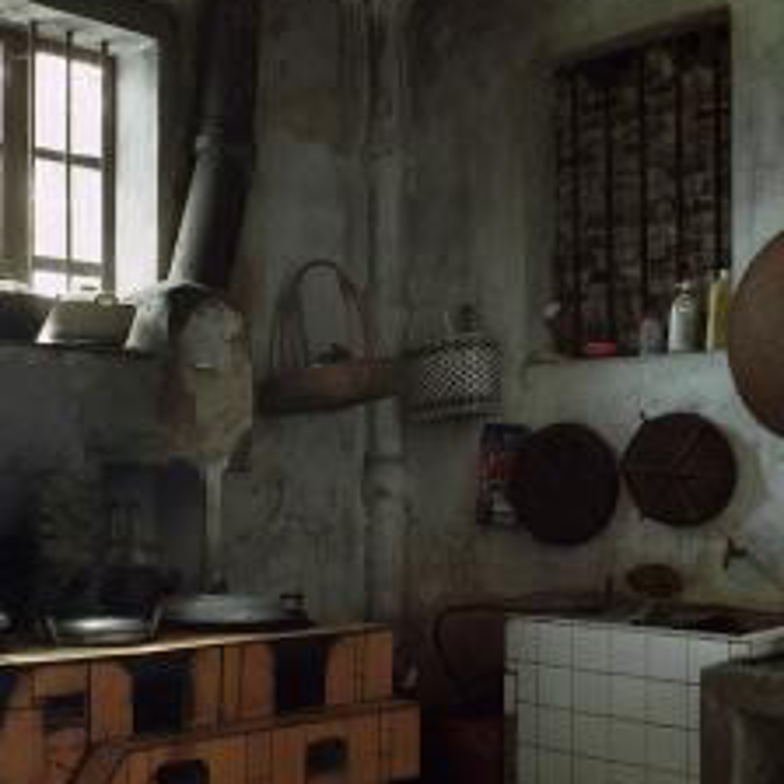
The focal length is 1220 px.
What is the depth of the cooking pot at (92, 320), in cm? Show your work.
Edges: (46, 317), (132, 323)
True span ≈ 31.0 cm
Span in the image = sqrt((132 - 46)^2 + (323 - 317)^2) = 86 px
Distance from the camera = focal length * true span / span in the image = 1220 * 31.0 / 86 = 439.8 cm
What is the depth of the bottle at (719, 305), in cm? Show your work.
Edges: (722, 269), (710, 352)
True span ≈ 32.4 cm
Span in the image = sqrt((722 - 710)^2 + (352 - 269)^2) = 84 px
Distance from the camera = focal length * true span / span in the image = 1220 * 32.4 / 84 = 470.6 cm
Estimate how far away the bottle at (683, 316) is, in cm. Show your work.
Edges: (686, 278), (681, 353)
True span ≈ 29.6 cm
Span in the image = sqrt((686 - 681)^2 + (353 - 278)^2) = 75 px
Distance from the camera = focal length * true span / span in the image = 1220 * 29.6 / 75 = 481.5 cm
